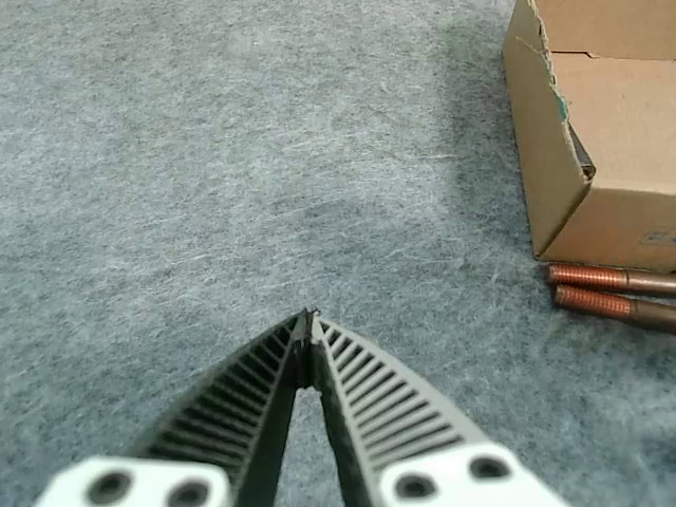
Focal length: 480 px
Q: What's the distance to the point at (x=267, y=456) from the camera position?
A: 9 centimetres.
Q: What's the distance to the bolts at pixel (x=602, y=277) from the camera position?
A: 20 centimetres.
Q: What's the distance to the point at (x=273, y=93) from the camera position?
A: 27 centimetres.
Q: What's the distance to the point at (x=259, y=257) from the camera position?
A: 21 centimetres.
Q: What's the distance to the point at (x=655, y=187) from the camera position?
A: 16 centimetres.
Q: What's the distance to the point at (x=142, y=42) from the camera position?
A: 29 centimetres.
